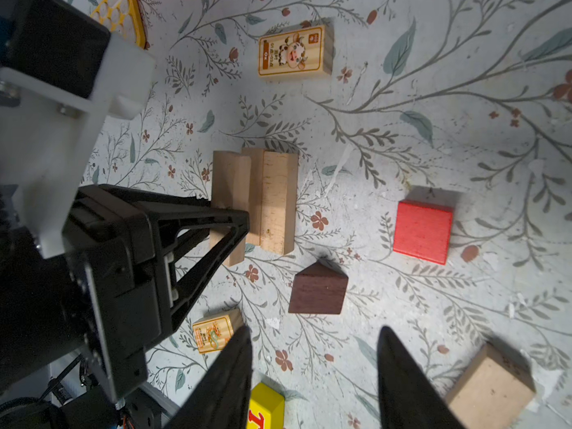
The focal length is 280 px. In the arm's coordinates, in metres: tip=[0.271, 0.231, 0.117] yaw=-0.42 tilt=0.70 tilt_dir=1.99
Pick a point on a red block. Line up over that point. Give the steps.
Red block: pixel (423, 226)
Going straight down, the gripper lands at: (397, 261)
Error right in the image ≈ 0.020 m
Error up in the image ≈ 0.026 m
Image right, in the arm's axes = (cos(yaw), sin(yaw)) = (cos(-0.42), sin(-0.42)) = (0.913, -0.408)
Image up, in the arm's axes = (-sin(yaw), cos(yaw)) = (0.408, 0.913)
Move = error right × image right + error up × image up = 0.020 × (0.913, -0.408) + 0.026 × (0.408, 0.913) = (0.029, 0.016) m
Target = tip + move = (0.271, 0.231) + (0.029, 0.016) = (0.300, 0.247) m
Distance to move = √(0.029² + 0.016²) = 0.033 m
Lined up to begin with (within 0.02 m)? 0.033 ≥ 0.02, so no
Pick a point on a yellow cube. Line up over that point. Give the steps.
Yellow cube: pixel (267, 402)
Going straight down, the gripper lands at: (397, 261)
Error right in the image ≈ -0.107 m
Error up in the image ≈ -0.126 m
Image right, in the arm's axes = (cos(yaw), sin(yaw)) = (cos(-0.42), sin(-0.42)) = (0.913, -0.408)
Image up, in the arm's axes = (-sin(yaw), cos(yaw)) = (0.408, 0.913)
Move = error right × image right + error up × image up = -0.107 × (0.913, -0.408) + (-0.126) × (0.408, 0.913) = (-0.149, -0.071) m
Target = tip + move = (0.271, 0.231) + (-0.149, -0.071) = (0.122, 0.160) m
Distance to move = √((-0.149)² + (-0.071)²) = 0.165 m
Lined up to begin with (within 0.02 m)? 0.165 ≥ 0.02, so no
